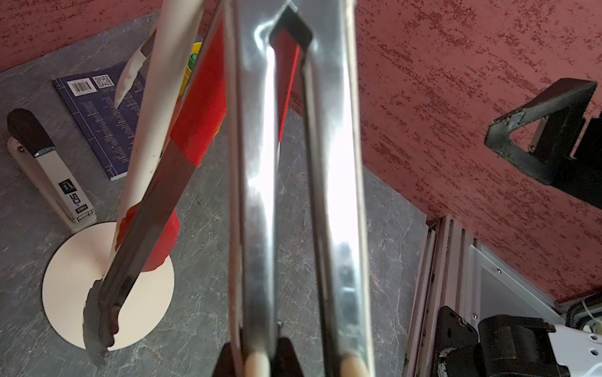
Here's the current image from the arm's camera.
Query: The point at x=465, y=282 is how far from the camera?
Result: 687mm
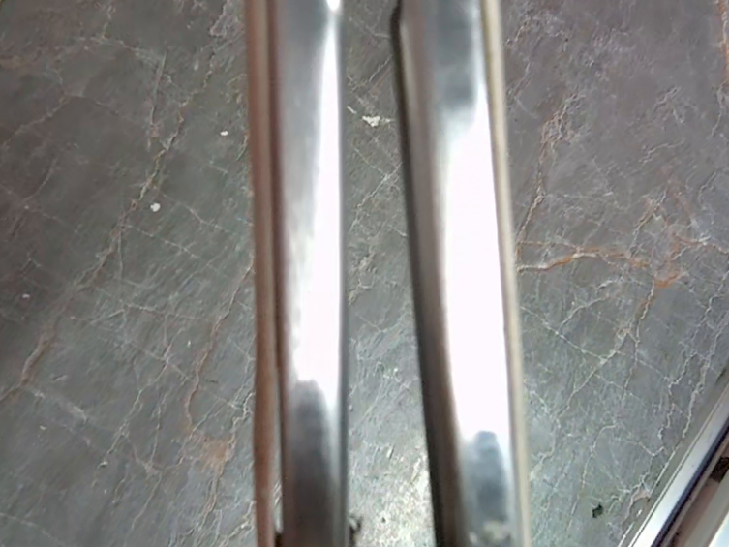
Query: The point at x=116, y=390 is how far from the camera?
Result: 229mm
